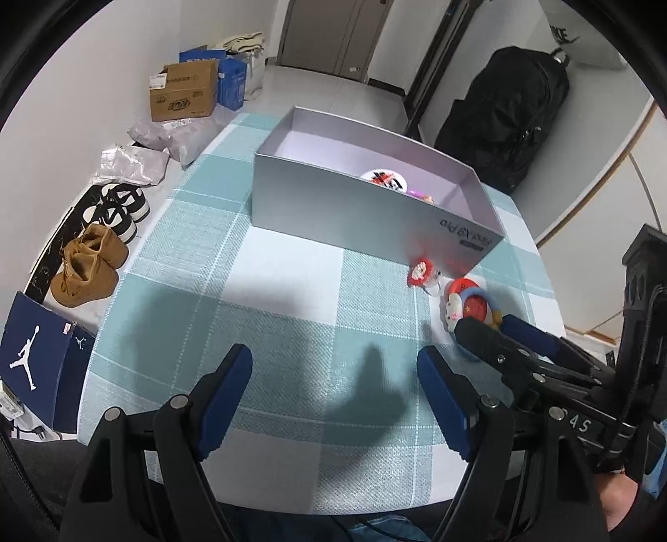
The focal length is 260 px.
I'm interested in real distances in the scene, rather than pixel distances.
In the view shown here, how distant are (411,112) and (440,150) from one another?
1399 mm

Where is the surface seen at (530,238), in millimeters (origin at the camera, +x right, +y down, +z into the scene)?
(286, -67, 288)

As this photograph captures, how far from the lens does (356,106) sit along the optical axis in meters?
1.39

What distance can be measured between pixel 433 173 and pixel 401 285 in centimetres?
12.3

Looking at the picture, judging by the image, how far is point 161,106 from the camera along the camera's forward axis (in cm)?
64.0

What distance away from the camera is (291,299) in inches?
6.25

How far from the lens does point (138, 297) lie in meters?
0.13

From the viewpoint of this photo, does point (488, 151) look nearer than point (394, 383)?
No

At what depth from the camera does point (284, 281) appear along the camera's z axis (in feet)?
0.54

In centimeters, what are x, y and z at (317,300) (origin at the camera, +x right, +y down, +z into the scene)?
(-1.0, 1.0, 16.3)

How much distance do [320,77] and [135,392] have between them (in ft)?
7.80

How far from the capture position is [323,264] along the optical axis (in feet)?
0.59

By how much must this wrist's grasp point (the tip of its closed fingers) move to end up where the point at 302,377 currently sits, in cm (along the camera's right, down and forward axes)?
(-1.7, 1.7, 0.5)

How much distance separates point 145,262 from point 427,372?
181mm

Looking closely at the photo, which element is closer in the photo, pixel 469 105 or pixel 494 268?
pixel 494 268

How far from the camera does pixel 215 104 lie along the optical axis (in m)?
0.81

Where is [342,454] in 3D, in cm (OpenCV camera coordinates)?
(0.5, 9.2, 11.7)

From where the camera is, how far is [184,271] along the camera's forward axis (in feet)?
0.48

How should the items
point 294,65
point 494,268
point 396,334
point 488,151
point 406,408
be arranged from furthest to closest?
1. point 294,65
2. point 488,151
3. point 494,268
4. point 396,334
5. point 406,408

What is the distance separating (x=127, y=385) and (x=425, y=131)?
148.3 centimetres

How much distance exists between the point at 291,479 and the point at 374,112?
5.962 ft

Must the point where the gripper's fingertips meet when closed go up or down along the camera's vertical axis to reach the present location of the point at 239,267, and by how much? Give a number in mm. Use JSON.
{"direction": "up", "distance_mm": 46}

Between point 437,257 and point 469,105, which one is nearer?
point 437,257

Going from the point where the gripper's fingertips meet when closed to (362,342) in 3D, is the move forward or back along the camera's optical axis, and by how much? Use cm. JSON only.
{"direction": "forward", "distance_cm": 2.5}

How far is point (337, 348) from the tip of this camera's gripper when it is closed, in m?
0.02

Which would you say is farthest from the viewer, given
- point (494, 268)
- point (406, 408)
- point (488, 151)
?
point (488, 151)

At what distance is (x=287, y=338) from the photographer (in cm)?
14.5
